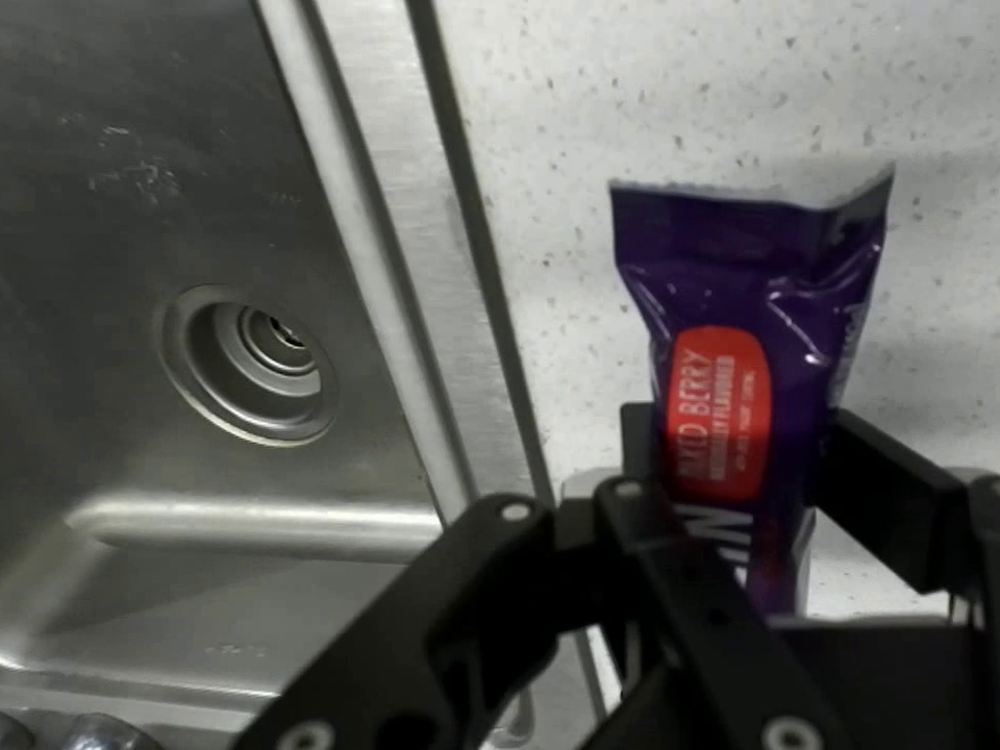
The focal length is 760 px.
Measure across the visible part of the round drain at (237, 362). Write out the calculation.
True size ≈ 11.5 cm
Opposite edges: (158, 323), (334, 411)
Size in the image = √((334 - 158)² + (411 - 323)²) = 197 px
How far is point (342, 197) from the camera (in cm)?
23.0
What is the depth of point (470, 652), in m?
0.102
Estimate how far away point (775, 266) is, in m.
0.127
